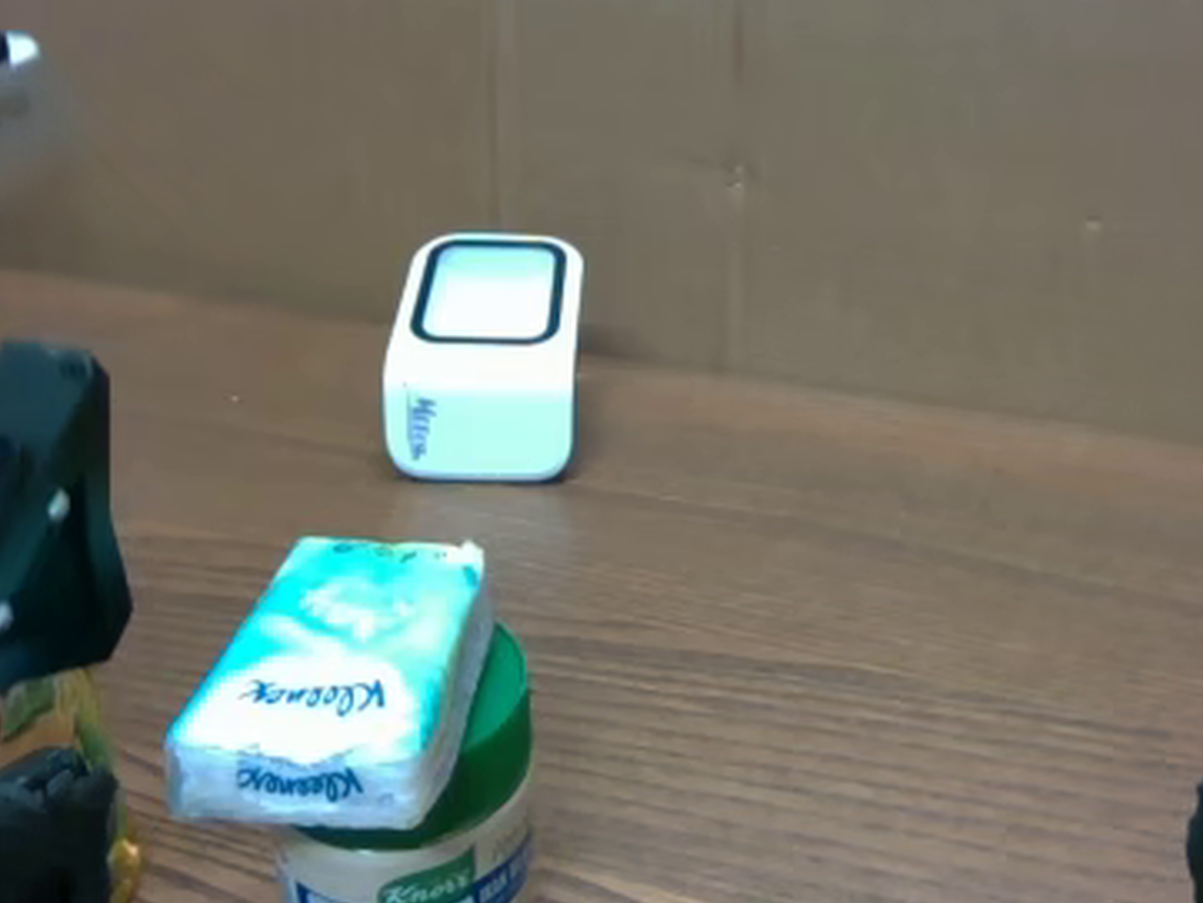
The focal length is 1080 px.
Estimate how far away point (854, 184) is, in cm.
59.5
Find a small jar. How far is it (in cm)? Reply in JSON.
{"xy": [408, 898], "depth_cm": 25.0}
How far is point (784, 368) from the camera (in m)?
0.651
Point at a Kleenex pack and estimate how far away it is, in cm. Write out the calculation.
Position in the image: (321, 728)
Endpoints: (203, 680), (473, 688)
Size in pixels = √((473 - 203)² + (688 - 680)²) = 270 px
Real size ≈ 5.5 cm
Distance from the camera = focal length · real size / size in pixels = 1080 · 5.5 / 270 = 22.0 cm
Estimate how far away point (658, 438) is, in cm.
57.8
